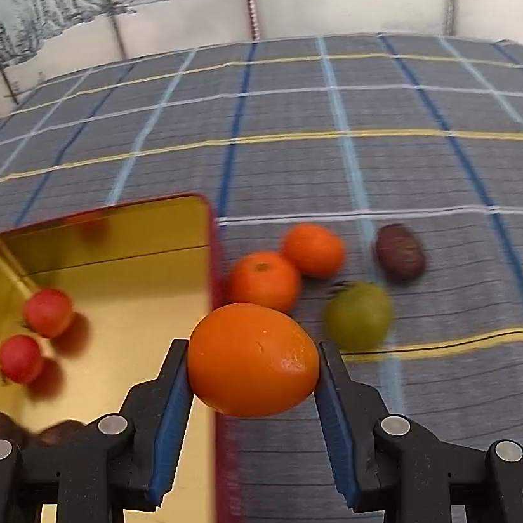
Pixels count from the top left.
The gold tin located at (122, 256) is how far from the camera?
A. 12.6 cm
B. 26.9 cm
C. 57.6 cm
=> B
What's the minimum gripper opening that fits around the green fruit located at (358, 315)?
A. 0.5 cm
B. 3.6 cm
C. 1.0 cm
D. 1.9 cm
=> B
